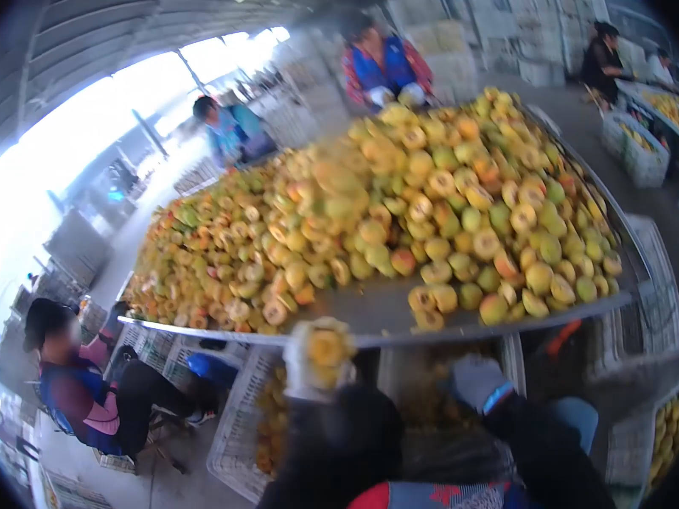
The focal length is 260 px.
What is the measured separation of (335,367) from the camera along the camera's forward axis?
1.338 feet

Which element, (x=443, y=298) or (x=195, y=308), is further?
(x=195, y=308)

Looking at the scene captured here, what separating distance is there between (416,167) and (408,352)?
574mm

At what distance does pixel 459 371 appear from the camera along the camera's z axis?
0.354 metres

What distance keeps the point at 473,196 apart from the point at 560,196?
0.805 ft

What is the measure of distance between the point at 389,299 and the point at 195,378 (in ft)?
3.203

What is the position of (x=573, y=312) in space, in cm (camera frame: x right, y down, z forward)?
(46.8, 11.6, 35.1)

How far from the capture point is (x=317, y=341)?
40.5 centimetres

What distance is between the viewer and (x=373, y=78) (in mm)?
1127

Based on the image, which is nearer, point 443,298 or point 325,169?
point 443,298

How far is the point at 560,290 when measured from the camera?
0.352 meters

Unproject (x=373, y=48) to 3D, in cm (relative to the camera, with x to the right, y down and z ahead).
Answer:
(17.7, -104.6, 100.8)

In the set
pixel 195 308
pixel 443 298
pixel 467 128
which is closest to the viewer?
pixel 443 298

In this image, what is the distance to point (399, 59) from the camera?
1045 millimetres

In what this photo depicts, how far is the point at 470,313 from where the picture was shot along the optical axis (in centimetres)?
47.0

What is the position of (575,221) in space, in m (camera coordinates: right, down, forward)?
(0.567, -0.077, 0.427)

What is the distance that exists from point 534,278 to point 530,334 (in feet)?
1.037

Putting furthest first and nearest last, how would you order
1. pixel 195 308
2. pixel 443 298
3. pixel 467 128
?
pixel 195 308
pixel 467 128
pixel 443 298

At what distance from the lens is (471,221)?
51.5 cm

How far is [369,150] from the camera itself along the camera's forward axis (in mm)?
620

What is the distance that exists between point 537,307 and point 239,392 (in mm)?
852

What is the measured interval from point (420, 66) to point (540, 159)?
2.892 ft
